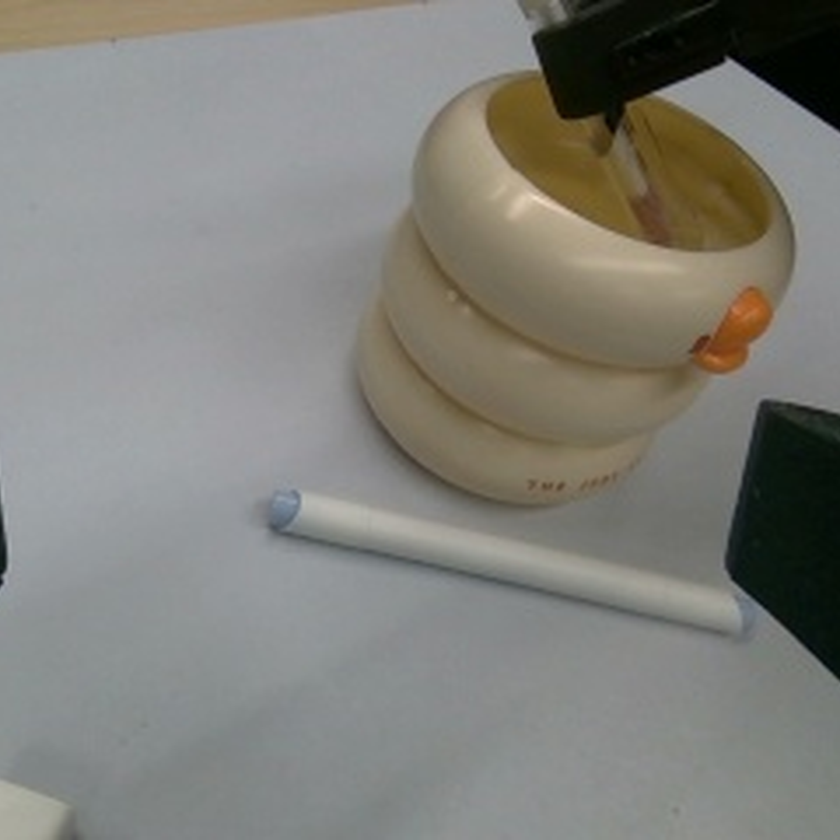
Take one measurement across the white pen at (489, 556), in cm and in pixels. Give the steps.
True size ~ 14.1 cm
Edges: (272, 507), (743, 614)
Size in the image = sqrt((743 - 272)**2 + (614 - 507)**2) = 483 px
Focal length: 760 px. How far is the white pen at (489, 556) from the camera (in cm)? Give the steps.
Depth = focal length * true size / size in the image = 760 * 14.1 / 483 = 22.2 cm
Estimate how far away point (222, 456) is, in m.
0.233
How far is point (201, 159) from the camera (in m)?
0.327
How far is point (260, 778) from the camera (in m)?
0.178
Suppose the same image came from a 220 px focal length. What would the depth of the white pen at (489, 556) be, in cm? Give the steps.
Depth = focal length * true size / size in the image = 220 * 14.1 / 483 = 6.4 cm
